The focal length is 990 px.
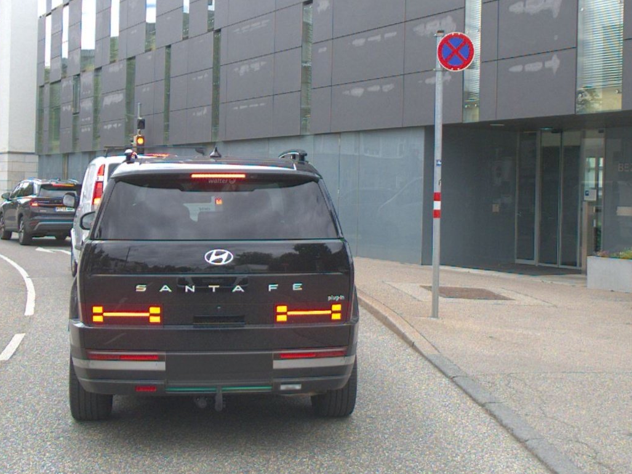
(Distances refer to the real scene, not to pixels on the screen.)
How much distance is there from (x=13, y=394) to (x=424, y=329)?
4.49 metres

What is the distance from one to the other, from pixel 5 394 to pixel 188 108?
969 inches

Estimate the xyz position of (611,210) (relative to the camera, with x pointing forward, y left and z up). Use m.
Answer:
(20.04, -5.84, 0.50)

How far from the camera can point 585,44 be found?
16.8 meters

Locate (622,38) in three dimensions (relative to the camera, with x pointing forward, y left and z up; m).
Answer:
(16.21, -4.94, 3.06)

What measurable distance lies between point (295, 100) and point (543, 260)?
7.55 m

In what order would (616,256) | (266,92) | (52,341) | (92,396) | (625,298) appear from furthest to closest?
1. (266,92)
2. (616,256)
3. (625,298)
4. (52,341)
5. (92,396)

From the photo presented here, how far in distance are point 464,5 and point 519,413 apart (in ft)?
45.4

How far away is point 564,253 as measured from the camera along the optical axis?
2278cm

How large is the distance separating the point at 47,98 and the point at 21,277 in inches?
1255

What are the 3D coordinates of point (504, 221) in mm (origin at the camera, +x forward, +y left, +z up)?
(21861, -4089, 338)

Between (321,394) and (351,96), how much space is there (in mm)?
17452

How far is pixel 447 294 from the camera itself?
1368 centimetres

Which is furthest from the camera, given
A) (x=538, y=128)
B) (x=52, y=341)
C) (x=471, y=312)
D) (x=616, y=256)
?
(x=538, y=128)

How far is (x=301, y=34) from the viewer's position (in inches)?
982

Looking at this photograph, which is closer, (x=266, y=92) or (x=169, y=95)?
(x=266, y=92)

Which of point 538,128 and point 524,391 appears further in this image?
point 538,128

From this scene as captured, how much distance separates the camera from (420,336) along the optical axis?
997 centimetres

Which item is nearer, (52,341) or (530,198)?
(52,341)

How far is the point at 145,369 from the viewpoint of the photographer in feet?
18.8

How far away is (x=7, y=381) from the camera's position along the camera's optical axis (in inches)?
308

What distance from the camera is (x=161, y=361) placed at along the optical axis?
579 centimetres

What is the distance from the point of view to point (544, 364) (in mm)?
8744
